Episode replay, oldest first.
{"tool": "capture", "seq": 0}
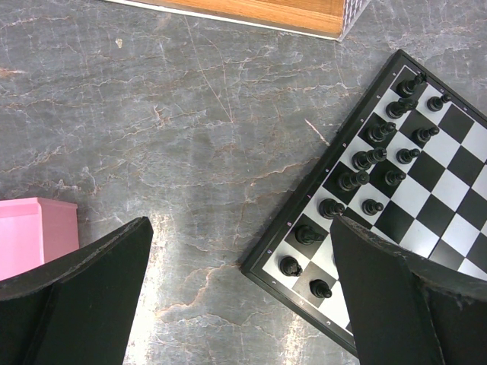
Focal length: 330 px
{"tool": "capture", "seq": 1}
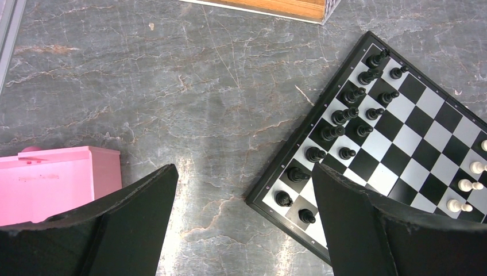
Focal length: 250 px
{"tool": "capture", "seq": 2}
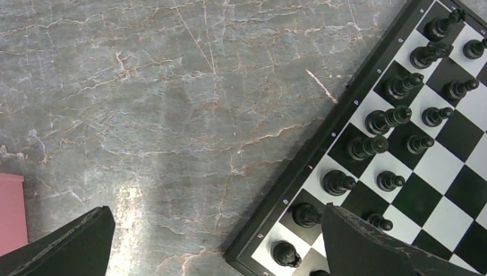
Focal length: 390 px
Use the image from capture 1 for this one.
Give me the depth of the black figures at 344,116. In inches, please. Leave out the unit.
12.0
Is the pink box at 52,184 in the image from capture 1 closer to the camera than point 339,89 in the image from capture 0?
Yes
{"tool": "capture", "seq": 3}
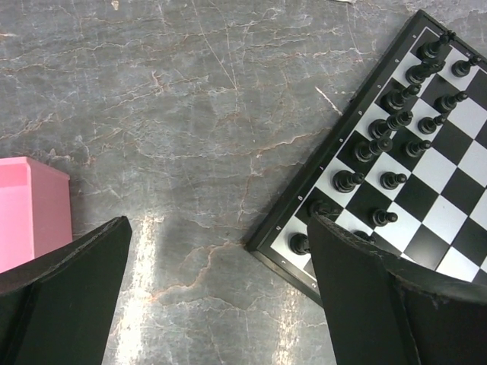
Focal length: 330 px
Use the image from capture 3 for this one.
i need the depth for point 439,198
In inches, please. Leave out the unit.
11.7
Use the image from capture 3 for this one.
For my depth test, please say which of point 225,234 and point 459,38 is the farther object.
point 459,38
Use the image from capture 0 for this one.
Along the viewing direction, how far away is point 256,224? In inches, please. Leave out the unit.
12.6
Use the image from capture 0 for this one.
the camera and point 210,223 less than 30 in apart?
Yes
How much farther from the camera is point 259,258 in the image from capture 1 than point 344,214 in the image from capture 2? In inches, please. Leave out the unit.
6.7
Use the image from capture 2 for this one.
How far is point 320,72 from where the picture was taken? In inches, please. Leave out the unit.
12.7
